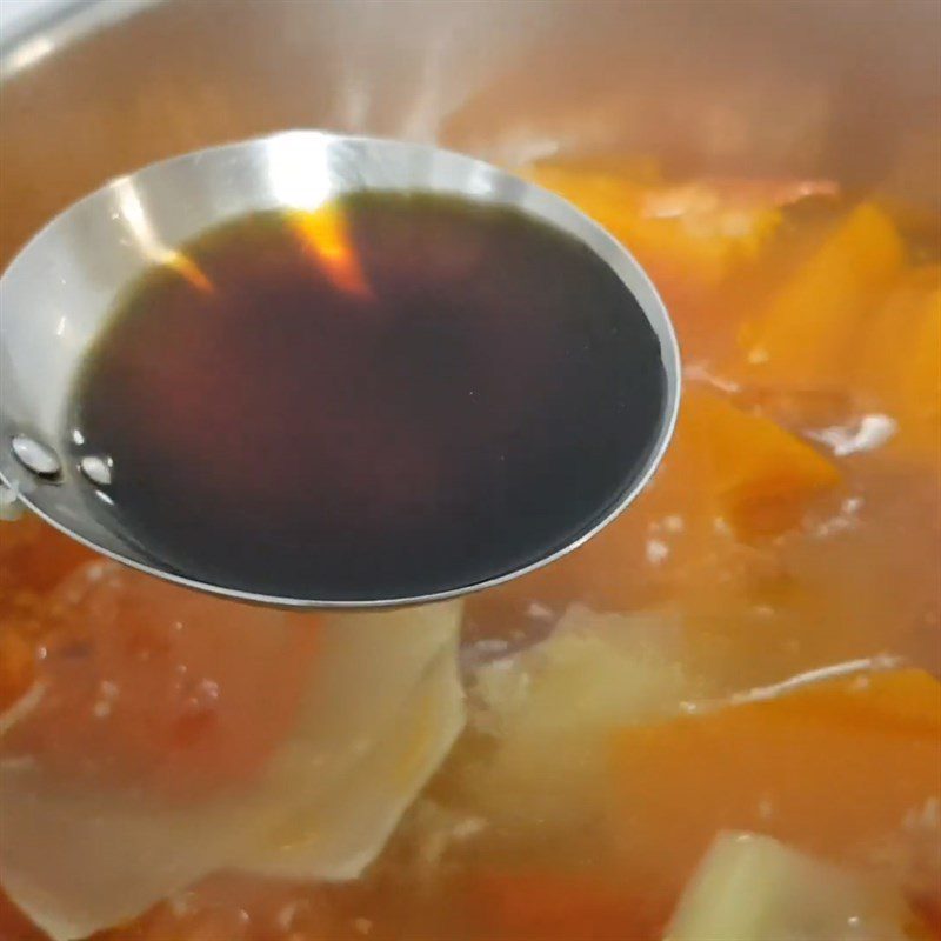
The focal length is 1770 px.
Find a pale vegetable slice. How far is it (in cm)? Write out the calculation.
Location: (372, 787)
Endpoints: (292, 876), (459, 679)
Span in the image = √((459 - 292)² + (876 - 679)²) = 258 px
Physical span ≈ 2.5 cm
Depth = focal length · physical span / span in the image = 1770 · 2.5 / 258 = 17.2 cm
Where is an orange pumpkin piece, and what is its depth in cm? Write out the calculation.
Location: (678, 218)
Endpoints: (532, 178), (769, 234)
Span in the image = √((769 - 532)² + (234 - 178)²) = 244 px
Physical span ≈ 3.0 cm
Depth = focal length · physical span / span in the image = 1770 · 3.0 / 244 = 21.8 cm
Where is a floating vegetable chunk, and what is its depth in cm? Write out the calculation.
Location: (825, 305)
Endpoints: (763, 382), (891, 220)
Span in the image = √((891 - 763)² + (382 - 220)²) = 206 px
Physical span ≈ 2.5 cm
Depth = focal length · physical span / span in the image = 1770 · 2.5 / 206 = 21.5 cm
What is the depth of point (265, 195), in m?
0.191
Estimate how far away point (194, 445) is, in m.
0.170
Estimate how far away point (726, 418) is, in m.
0.204
